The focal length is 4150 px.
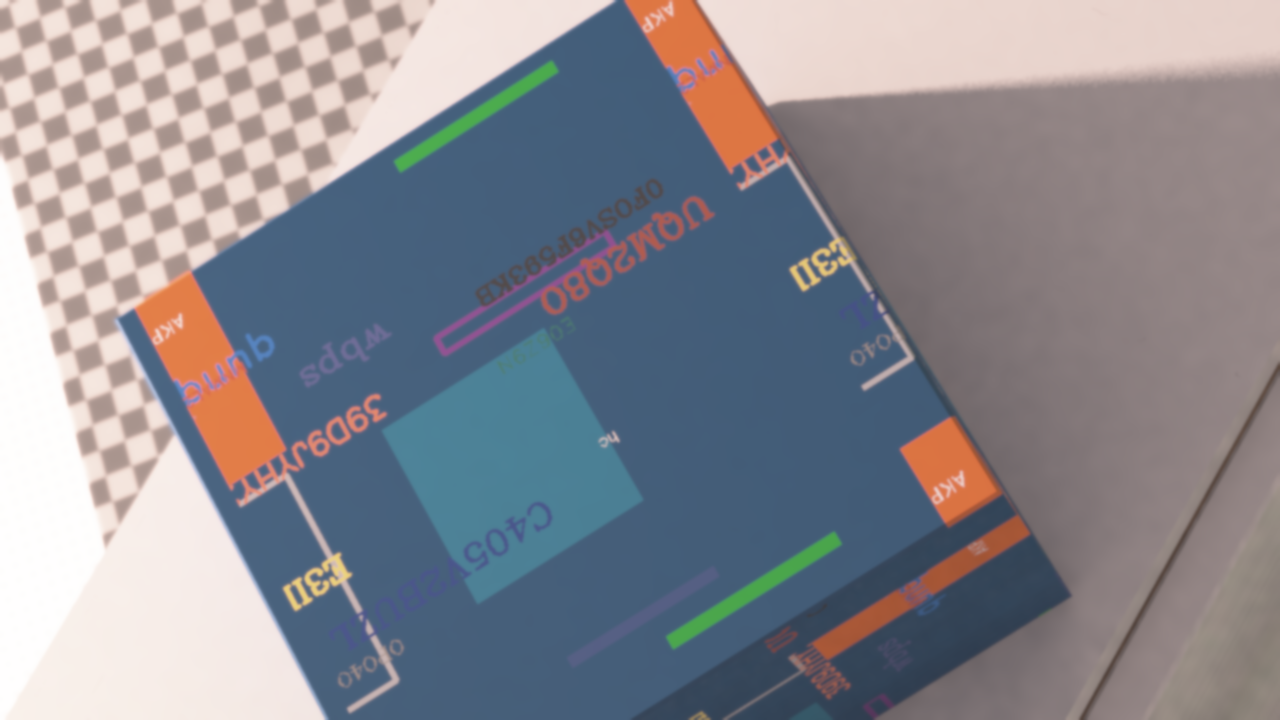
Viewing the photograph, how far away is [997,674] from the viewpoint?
0.856 m

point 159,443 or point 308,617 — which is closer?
point 308,617

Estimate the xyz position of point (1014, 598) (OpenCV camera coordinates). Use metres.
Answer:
(0.076, 0.048, 0.840)

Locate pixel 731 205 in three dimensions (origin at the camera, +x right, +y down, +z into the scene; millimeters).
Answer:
(18, -30, 818)

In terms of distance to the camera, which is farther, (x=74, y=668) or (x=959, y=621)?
(x=74, y=668)

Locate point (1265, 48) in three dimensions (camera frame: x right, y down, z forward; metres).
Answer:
(0.133, -0.066, 0.883)

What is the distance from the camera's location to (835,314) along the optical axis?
0.805m

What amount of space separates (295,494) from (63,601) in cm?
141.8

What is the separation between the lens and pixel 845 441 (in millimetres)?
797

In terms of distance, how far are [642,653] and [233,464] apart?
96 mm

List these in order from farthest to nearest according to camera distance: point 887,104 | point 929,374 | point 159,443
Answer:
point 159,443, point 887,104, point 929,374

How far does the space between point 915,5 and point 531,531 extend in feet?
0.556

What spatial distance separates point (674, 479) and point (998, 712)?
0.318ft

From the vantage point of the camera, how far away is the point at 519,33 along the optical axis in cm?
93.2

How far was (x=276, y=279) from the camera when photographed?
2.758 feet

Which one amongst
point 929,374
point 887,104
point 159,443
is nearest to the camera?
point 929,374

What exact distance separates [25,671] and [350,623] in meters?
1.429

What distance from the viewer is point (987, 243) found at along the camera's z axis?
2.907ft

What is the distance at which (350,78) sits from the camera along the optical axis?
1.520 metres

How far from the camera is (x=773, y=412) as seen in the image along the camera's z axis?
803 mm

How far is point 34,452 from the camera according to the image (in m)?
2.250

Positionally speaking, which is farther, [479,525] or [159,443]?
[159,443]

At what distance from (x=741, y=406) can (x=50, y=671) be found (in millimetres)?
195
